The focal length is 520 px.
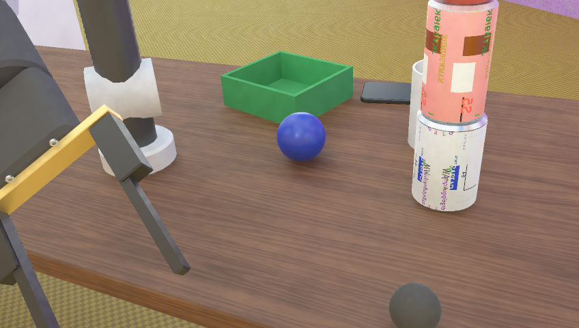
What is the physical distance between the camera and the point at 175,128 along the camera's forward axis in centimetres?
83.1

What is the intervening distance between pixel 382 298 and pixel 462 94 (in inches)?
8.53

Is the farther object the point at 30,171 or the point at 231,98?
the point at 231,98

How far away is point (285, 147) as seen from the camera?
685 millimetres

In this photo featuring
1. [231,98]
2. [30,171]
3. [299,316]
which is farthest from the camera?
[231,98]

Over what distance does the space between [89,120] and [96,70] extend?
0.379 meters

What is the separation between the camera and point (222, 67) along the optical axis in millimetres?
1065

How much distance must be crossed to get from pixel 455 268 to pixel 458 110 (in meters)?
0.159

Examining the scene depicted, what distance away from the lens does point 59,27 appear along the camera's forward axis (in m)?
2.629

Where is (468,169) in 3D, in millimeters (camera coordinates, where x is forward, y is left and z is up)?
(564, -194, -6)

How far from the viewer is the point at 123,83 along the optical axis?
654 mm

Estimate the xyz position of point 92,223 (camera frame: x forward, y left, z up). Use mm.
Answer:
(618, 234, -71)

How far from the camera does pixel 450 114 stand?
0.534 metres

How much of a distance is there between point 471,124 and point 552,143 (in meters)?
0.248

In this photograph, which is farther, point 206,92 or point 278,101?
point 206,92

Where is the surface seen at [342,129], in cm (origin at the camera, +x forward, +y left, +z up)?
(79.1, -8.0, 5.2)

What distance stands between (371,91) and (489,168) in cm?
28.1

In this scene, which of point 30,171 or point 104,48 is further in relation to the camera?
point 104,48

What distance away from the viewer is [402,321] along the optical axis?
0.429m

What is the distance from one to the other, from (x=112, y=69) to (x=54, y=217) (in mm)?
194

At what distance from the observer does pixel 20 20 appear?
2.426 m

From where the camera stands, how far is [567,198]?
0.604 meters

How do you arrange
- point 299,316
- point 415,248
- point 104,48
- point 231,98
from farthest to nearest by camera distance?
point 231,98
point 104,48
point 415,248
point 299,316
